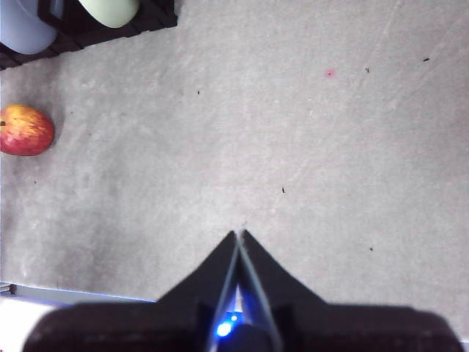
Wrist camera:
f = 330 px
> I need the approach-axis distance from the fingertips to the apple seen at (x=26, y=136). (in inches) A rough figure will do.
The forward distance from the fingertips along the tool axis to the apple seen at (x=26, y=136) is 13 in.
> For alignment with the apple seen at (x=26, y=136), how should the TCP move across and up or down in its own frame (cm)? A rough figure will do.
In the gripper's own frame, pointing the fingers straight at the apple seen at (x=26, y=136) calls for a shift of 29 cm to the left and 4 cm down.
